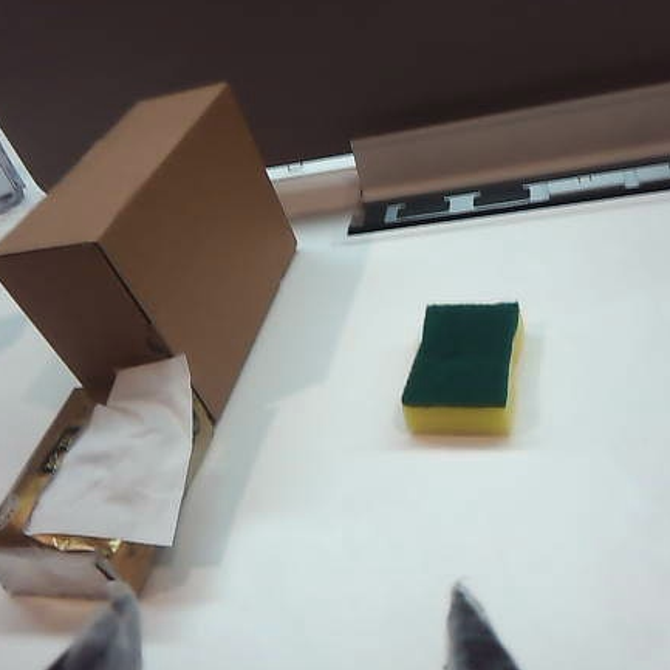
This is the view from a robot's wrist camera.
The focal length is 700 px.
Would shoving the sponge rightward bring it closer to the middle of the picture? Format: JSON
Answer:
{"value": "no"}
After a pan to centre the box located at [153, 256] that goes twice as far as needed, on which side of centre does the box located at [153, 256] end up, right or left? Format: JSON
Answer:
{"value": "right"}
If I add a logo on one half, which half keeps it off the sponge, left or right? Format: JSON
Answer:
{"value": "left"}
